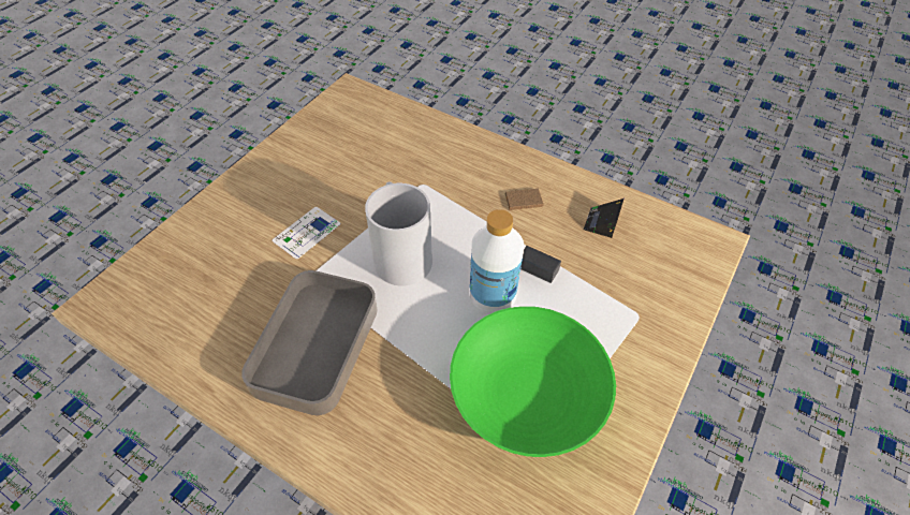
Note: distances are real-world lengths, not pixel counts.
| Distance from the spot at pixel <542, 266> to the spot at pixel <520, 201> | 14.0 centimeters |
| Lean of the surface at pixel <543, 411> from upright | 90° |
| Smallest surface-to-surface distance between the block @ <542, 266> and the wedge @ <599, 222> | 8.8 centimeters |
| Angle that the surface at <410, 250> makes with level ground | 90° |
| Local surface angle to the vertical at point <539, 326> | 41° |
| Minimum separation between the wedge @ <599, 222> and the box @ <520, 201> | 6.7 centimeters |
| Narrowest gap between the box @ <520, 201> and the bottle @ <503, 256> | 12.3 centimeters |
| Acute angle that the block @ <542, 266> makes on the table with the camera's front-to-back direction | 60° |
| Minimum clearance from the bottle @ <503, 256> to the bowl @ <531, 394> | 2.4 centimeters |
